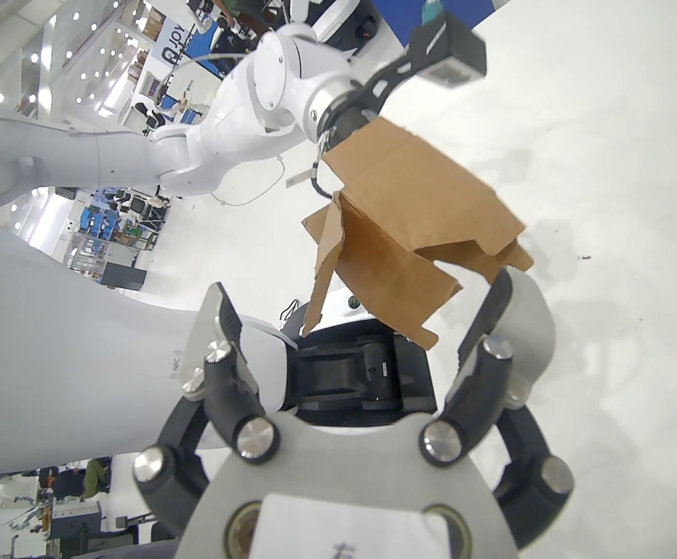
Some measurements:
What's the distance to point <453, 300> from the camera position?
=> 356 mm
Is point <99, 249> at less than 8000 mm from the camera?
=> yes
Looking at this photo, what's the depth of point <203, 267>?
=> 2898 mm
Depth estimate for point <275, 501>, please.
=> 47 mm
